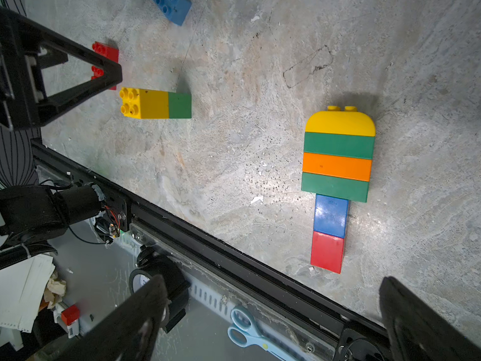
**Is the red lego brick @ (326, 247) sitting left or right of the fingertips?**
right

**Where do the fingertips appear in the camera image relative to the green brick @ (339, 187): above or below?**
below

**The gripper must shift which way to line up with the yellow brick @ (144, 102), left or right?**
left

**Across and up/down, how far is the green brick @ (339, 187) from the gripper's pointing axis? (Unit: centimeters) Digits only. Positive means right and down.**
(6.6, 2.1)

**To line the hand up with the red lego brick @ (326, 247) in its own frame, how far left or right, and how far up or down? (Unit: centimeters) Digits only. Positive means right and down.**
(5.8, 8.2)

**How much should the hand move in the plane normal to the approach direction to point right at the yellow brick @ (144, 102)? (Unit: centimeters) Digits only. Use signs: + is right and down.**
(-14.8, -3.9)

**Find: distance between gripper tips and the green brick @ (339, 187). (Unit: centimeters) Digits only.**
13.5

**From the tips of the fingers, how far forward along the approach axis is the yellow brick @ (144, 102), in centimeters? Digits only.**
19.1

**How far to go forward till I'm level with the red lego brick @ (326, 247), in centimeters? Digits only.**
10.5

